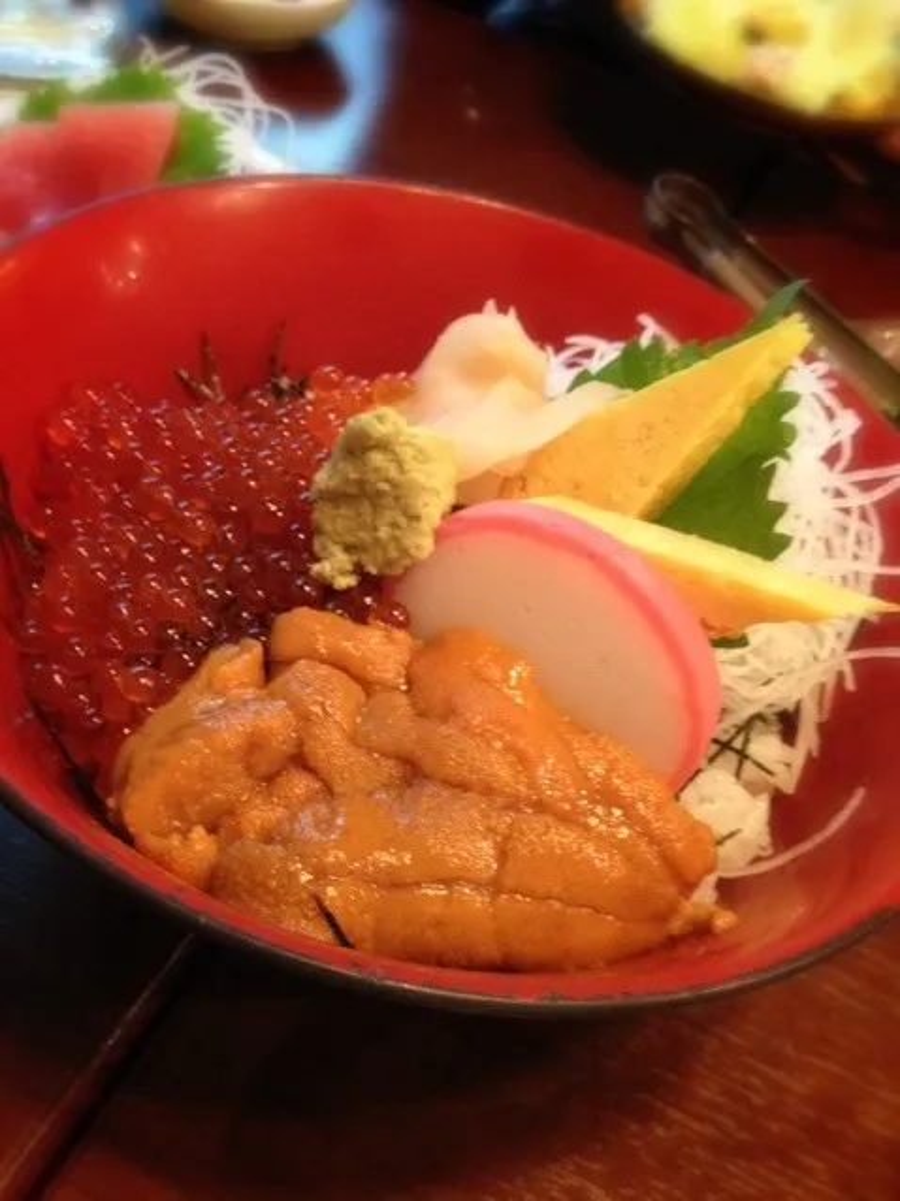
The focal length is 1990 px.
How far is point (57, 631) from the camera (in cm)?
35.7
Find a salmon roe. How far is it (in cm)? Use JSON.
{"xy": [172, 541], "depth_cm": 37.5}
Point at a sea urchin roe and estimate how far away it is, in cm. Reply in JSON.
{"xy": [413, 802], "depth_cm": 32.8}
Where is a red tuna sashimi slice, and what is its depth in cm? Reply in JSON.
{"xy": [115, 145], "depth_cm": 50.1}
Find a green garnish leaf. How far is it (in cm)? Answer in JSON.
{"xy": [740, 454], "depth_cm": 39.8}
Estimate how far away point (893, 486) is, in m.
0.43
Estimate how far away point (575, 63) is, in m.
0.68
